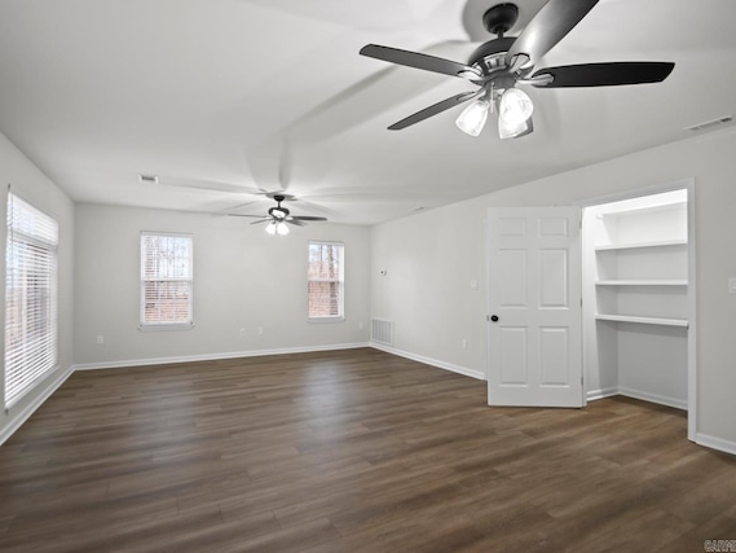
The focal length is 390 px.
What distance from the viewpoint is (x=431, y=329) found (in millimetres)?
6506

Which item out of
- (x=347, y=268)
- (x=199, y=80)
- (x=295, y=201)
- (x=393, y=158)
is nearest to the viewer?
(x=199, y=80)

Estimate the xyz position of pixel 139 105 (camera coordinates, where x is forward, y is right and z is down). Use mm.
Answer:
(2653, -1570, -1169)

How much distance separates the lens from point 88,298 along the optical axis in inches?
233

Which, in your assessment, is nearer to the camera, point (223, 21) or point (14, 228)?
point (223, 21)

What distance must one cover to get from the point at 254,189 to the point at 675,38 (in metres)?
4.22

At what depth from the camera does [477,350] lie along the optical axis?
553cm

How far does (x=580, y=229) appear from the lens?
4.29 metres

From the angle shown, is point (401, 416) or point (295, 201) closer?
point (401, 416)

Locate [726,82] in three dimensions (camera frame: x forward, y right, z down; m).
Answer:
(2.48, 2.18, -1.18)

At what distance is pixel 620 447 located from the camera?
10.7ft

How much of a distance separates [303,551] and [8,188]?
3676mm

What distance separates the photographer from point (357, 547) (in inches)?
78.3

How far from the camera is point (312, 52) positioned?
2083mm

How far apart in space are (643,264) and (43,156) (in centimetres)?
642

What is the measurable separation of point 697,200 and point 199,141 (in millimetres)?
4222

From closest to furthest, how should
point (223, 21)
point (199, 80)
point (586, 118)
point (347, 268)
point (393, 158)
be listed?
point (223, 21) < point (199, 80) < point (586, 118) < point (393, 158) < point (347, 268)

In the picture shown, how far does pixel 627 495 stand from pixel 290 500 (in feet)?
6.92

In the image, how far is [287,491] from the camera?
2508 millimetres

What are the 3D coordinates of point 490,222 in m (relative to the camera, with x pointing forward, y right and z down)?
(4.45, 1.36, -0.61)

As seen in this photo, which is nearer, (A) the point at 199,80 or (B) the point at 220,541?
(B) the point at 220,541

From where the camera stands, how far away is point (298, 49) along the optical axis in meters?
2.06

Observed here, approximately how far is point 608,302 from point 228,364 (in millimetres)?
5495
